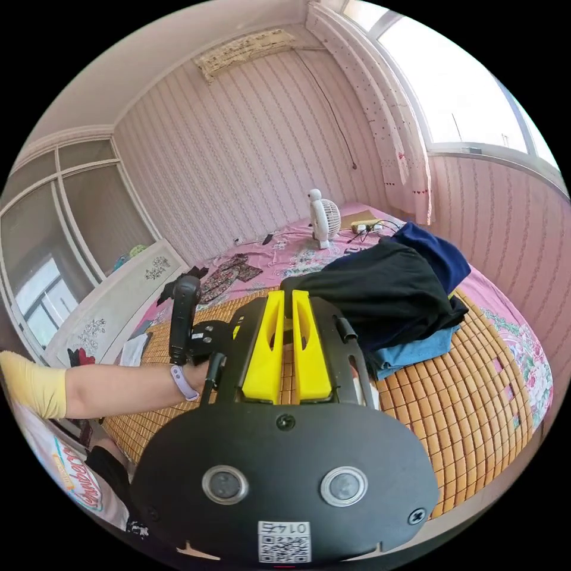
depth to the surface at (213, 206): 5 feet
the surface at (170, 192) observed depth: 4 feet
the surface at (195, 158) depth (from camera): 4 feet
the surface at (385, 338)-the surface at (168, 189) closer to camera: The surface at (385, 338)
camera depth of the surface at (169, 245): 5 feet
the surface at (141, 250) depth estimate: 4 feet
